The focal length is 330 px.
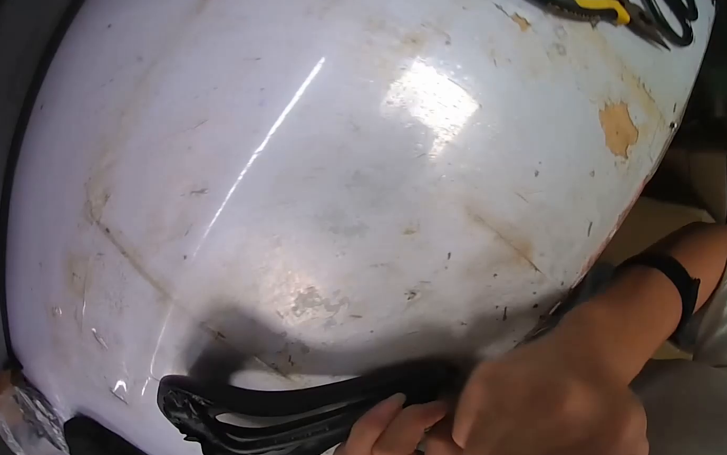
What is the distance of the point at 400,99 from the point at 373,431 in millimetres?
187

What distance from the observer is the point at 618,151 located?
0.579 ft

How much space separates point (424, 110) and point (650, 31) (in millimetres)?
210

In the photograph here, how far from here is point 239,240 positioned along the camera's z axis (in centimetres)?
19.4

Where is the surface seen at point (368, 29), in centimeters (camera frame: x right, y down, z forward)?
(0.1, -11.3, 16.2)

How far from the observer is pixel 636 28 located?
0.146m

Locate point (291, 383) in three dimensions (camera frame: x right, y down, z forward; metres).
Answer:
(-0.056, 0.118, 0.222)

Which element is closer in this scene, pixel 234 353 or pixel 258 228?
pixel 258 228

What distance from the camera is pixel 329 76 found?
0.558 feet

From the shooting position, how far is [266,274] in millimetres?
200

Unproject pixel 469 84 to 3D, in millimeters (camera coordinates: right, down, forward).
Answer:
(61, -83, 170)

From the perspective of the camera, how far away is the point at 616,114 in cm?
17.0

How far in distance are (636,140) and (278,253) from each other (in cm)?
26.9

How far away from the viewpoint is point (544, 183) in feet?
0.604

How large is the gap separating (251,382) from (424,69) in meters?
0.250

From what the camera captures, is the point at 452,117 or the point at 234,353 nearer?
the point at 452,117

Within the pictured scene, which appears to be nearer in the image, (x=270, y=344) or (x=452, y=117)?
(x=452, y=117)

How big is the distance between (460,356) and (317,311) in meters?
0.106

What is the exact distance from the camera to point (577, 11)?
0.142m

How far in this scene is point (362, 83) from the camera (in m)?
0.171

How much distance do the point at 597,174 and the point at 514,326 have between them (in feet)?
0.410
